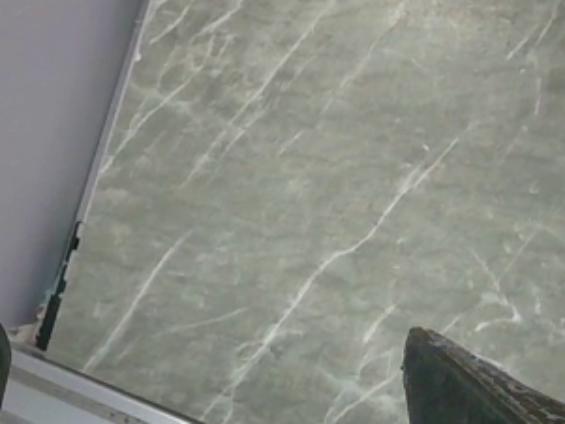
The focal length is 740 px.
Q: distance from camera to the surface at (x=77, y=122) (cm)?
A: 45.3 centimeters
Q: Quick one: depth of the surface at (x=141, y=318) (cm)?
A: 44.5 centimeters
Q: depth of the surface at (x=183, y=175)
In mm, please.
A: 446 millimeters
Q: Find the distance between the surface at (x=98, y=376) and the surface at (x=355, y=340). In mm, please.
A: 162 millimeters
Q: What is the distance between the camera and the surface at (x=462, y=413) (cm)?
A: 11.4 centimeters
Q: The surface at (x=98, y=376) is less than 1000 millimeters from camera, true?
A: yes
